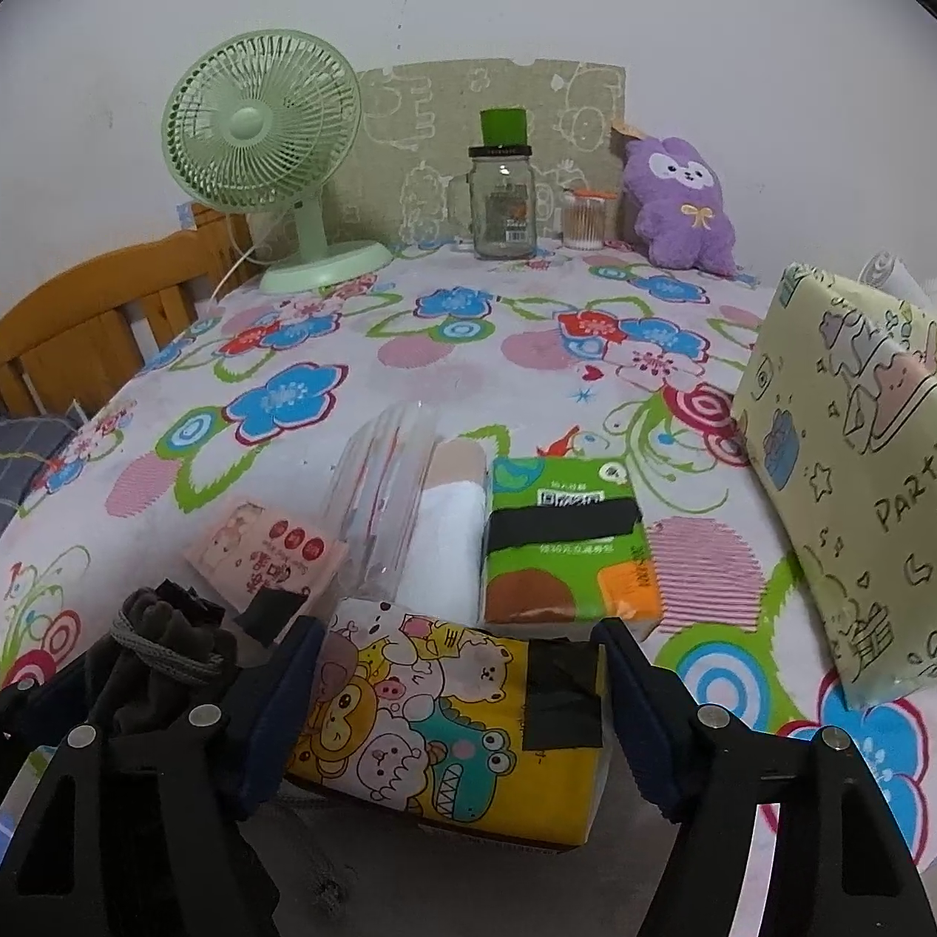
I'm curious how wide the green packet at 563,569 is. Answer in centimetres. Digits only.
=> 5.1
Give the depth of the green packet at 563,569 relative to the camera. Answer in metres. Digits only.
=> 0.131
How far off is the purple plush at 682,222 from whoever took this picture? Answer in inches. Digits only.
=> 16.1
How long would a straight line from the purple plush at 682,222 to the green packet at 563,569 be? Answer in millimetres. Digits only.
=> 503
